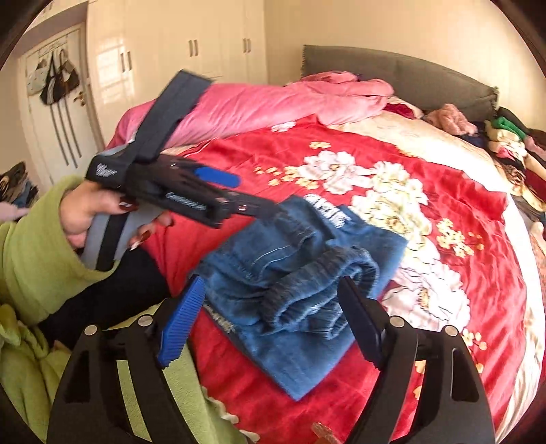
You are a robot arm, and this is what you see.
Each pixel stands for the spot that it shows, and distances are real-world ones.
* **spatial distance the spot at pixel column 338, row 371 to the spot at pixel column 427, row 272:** 175 mm
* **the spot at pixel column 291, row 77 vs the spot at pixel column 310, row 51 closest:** the spot at pixel column 310, row 51
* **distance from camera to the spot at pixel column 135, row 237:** 171 mm
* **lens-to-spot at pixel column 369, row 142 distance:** 538 mm
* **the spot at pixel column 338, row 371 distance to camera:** 154 mm
